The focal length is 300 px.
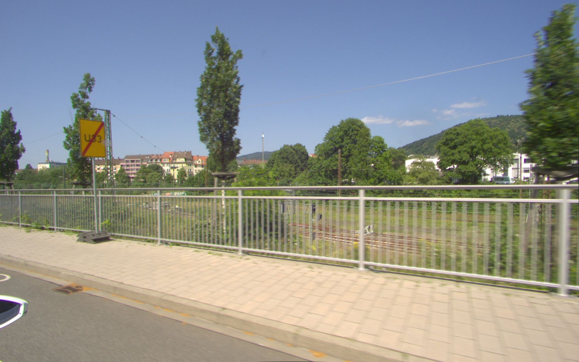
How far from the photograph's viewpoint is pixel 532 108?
176 inches

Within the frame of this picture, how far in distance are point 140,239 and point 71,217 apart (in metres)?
2.50

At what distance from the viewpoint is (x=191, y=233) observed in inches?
260

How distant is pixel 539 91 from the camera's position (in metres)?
4.46

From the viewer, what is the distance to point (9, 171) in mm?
15043

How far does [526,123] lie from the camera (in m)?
4.66

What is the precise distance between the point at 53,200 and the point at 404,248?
116 ft

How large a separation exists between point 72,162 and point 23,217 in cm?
240

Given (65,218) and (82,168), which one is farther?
(82,168)

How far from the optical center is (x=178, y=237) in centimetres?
760

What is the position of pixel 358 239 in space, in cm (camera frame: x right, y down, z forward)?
(972, 726, 4183)

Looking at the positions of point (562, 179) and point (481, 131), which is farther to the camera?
point (481, 131)

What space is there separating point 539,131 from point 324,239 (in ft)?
125

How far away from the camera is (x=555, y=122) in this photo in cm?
442

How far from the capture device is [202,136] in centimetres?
795

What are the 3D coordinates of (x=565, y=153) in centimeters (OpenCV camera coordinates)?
(409, -47, 439)

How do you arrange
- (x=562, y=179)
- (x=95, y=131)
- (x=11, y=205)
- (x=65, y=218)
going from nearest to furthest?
1. (x=562, y=179)
2. (x=95, y=131)
3. (x=65, y=218)
4. (x=11, y=205)

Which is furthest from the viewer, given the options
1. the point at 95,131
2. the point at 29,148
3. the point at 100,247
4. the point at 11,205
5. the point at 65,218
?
the point at 29,148

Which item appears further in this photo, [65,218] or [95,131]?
[65,218]

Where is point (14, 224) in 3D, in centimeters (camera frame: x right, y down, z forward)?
(-1028, 137, 1105)

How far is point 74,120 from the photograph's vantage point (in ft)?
37.0

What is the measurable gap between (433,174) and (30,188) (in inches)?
3088

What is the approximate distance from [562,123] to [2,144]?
21036 mm
